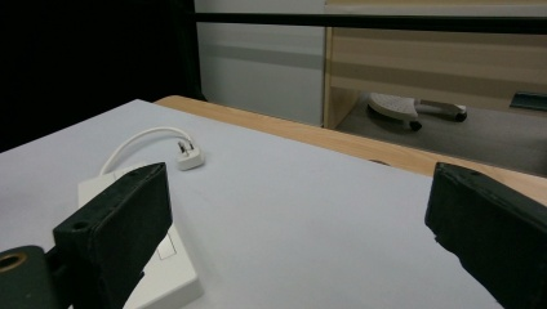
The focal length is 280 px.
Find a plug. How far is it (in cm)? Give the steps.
Pixel: (190, 159)
Edge pixels: (178, 155), (203, 155)
Size in the image = 203 - 178 = 25 px
Actual size ≈ 3.7 cm
Distance from the camera = focal length × actual size / size in the image = 280 × 3.7 / 25 = 41.4 cm
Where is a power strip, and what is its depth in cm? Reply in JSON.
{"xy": [168, 287], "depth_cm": 22.2}
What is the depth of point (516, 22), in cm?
76.3
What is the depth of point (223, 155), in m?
0.433
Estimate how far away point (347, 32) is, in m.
1.351
